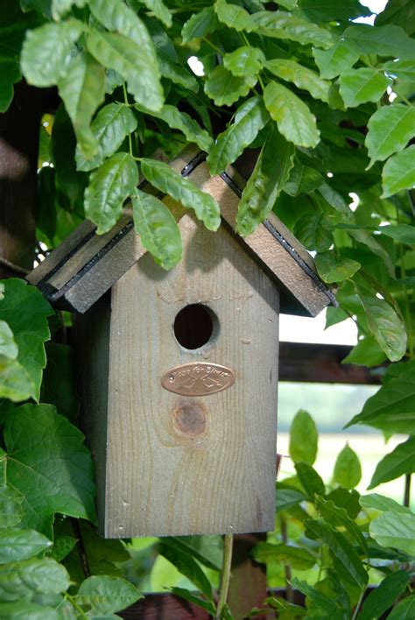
the knot in wood located at (x=189, y=418) camera distance (millimeters) ... 723
Distance (the birdhouse located at (x=183, y=363), the knot in wood located at (x=189, y=418)) (millimeters) ... 32
the birdhouse roof range from camera (millimeters) ... 699
the birdhouse located at (x=183, y=363) range from camera (millimeters) ... 719
